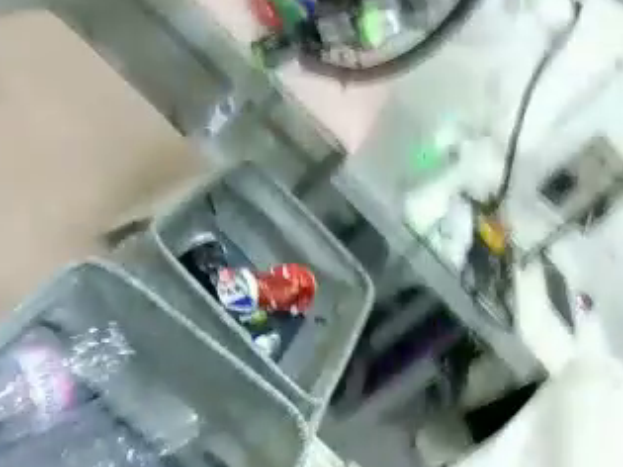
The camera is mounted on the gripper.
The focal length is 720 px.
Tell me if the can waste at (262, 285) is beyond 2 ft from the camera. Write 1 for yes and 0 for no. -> 1
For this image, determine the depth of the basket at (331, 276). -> 2.8 ft
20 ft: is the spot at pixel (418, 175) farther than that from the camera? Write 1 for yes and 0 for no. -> 0
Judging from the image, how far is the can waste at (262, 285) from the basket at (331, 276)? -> 0.4 ft
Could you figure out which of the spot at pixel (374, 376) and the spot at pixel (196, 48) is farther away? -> The spot at pixel (196, 48)
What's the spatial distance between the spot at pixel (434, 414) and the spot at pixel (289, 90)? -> 4.3 ft
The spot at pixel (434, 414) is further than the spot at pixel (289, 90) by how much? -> 2.2 ft
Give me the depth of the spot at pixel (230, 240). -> 2.8 ft
